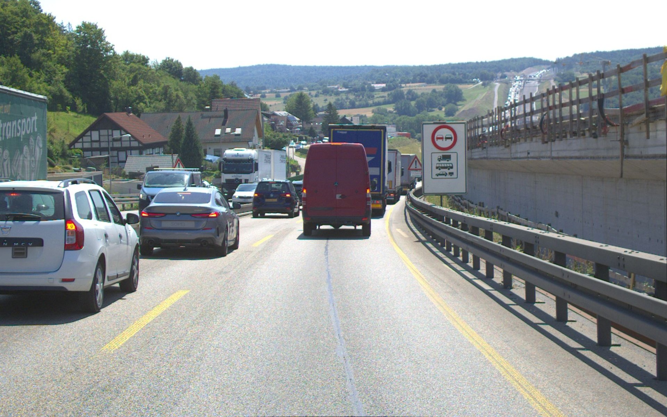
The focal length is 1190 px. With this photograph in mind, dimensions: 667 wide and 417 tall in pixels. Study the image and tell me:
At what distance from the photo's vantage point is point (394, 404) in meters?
8.30

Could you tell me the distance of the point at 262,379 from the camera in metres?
9.31

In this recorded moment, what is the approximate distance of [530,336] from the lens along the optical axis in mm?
12093

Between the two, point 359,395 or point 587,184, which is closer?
point 359,395

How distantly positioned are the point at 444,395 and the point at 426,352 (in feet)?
7.59

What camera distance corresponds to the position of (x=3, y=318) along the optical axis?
13.2 meters

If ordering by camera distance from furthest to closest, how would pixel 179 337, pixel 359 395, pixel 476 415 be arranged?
1. pixel 179 337
2. pixel 359 395
3. pixel 476 415

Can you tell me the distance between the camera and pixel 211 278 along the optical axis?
61.8 ft

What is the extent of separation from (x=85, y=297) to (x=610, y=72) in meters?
20.9

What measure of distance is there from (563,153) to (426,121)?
7.84 m

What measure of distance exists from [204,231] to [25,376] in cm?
1389

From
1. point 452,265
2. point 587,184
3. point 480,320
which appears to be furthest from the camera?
point 587,184

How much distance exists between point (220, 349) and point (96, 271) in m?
2.74

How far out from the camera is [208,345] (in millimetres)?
11227

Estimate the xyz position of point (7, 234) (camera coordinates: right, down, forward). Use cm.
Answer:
(-334, 31, 1229)

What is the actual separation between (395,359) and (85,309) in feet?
13.5

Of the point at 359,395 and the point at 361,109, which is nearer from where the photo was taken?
the point at 359,395

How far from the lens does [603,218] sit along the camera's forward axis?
37.8 m

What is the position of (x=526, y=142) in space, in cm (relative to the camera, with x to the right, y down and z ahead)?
(774, -242, 4713)

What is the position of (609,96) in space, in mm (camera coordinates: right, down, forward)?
(7182, -2770, 30777)

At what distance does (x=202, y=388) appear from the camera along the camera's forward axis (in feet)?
29.4

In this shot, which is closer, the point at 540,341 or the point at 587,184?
the point at 540,341

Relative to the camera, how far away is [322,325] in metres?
12.7
